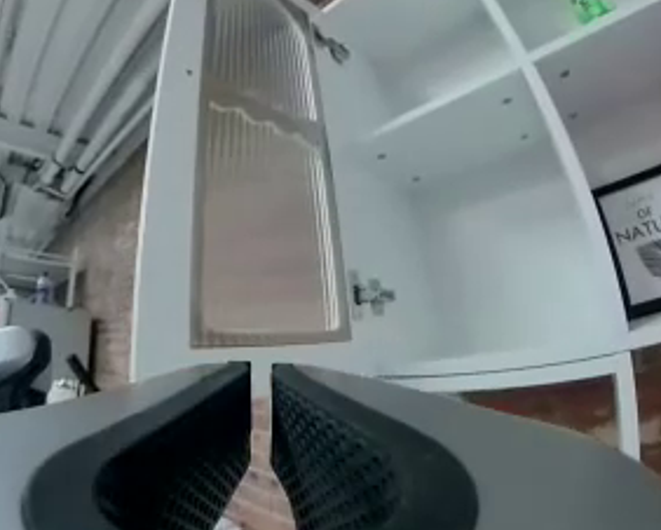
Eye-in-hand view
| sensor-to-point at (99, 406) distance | 7.5 cm |
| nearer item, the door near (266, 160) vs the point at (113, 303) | the door near (266, 160) |
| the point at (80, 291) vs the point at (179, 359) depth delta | 212.1 cm |
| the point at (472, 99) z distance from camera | 42.2 cm |
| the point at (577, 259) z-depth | 51.5 cm |
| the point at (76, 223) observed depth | 281.0 cm |
